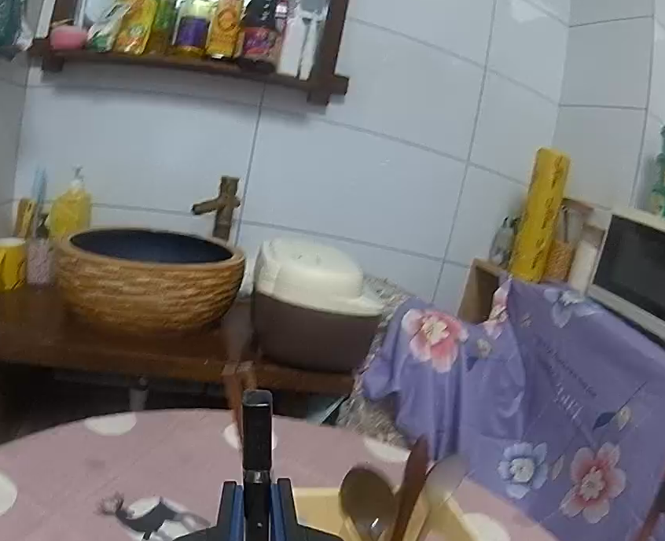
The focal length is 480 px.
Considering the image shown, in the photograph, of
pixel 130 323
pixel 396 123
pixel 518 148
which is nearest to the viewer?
pixel 130 323

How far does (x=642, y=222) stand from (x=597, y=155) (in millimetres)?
344

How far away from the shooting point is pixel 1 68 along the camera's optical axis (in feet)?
2.605

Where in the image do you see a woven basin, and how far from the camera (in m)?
(151, 272), 0.750 m

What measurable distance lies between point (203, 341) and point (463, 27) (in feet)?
3.678

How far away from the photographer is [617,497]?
692 millimetres

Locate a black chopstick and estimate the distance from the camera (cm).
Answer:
(257, 442), 11.2 cm

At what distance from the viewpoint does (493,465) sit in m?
0.938

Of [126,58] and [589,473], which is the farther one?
[126,58]

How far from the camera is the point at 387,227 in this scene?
132.4cm

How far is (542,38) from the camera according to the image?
130.7 centimetres

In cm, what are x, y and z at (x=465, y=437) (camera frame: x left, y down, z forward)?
(-26.7, 31.0, 87.2)

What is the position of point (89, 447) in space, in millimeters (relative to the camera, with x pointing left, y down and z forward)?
(276, 195, 471)

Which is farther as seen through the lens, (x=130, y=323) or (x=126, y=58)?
(x=126, y=58)

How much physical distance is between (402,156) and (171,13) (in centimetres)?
68.9

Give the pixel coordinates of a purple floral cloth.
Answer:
[571, 410]

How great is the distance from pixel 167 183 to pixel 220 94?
25.8 cm

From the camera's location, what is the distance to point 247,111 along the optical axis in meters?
1.146

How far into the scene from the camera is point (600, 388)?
0.856 meters

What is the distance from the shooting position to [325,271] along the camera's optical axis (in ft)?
2.583

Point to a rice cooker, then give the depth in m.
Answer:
[316, 311], 0.779 m
